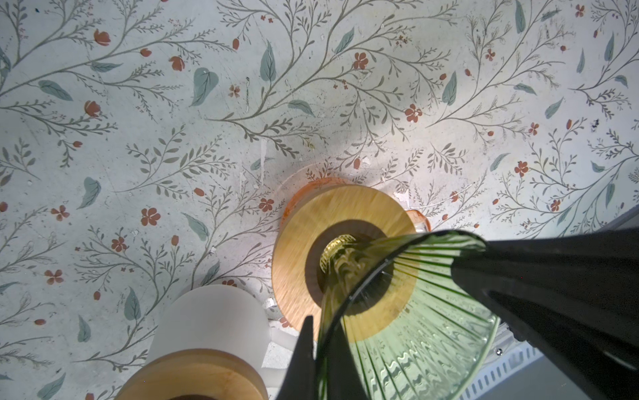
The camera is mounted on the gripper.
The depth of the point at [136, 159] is 20.0 cm.
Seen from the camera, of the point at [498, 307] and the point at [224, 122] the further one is the point at [224, 122].
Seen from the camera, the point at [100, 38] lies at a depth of 18.3 cm.
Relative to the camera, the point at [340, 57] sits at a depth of 22.1 cm.
